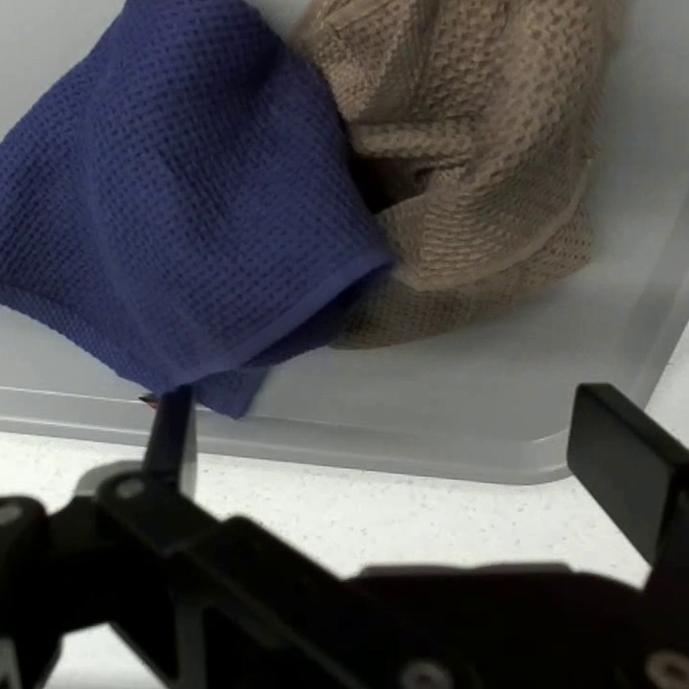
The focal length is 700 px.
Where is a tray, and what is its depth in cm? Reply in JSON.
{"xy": [448, 405], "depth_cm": 39.9}
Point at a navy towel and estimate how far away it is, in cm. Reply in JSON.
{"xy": [158, 221], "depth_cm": 27.7}
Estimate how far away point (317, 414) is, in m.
0.405
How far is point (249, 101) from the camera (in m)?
0.275
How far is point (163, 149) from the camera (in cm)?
26.6
